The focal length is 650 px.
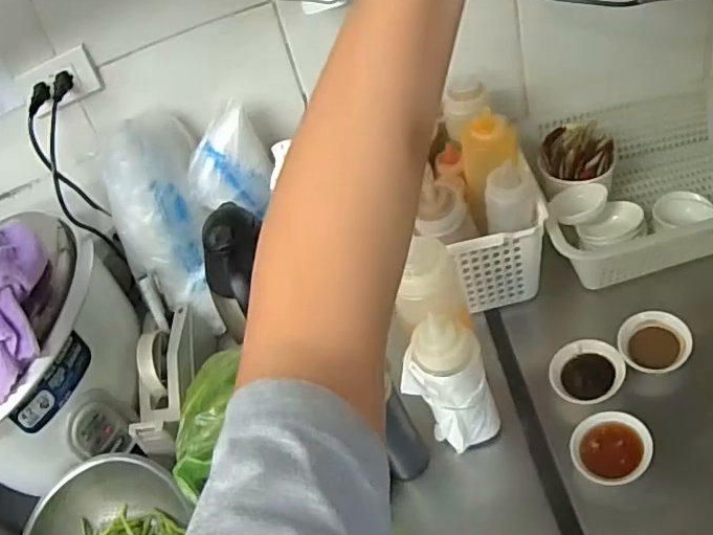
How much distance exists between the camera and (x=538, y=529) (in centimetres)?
60.9

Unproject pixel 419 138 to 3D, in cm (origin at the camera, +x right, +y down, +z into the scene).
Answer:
(3.0, -6.3, 31.2)

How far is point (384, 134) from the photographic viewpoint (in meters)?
0.298

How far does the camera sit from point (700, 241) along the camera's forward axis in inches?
28.80

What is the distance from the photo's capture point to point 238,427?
27.2cm

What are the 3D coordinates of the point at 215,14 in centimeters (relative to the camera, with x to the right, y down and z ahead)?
(-19.3, -30.3, 75.0)

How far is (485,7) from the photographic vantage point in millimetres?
776

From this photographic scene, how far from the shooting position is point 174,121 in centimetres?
83.4

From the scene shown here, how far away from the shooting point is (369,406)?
320 mm

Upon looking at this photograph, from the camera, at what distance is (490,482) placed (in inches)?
26.51

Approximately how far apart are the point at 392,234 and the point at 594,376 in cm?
47.1

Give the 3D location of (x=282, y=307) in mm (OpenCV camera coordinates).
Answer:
(-36, 19, 311)

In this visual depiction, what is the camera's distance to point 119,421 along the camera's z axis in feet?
2.486

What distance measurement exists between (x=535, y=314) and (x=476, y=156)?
22.7 cm
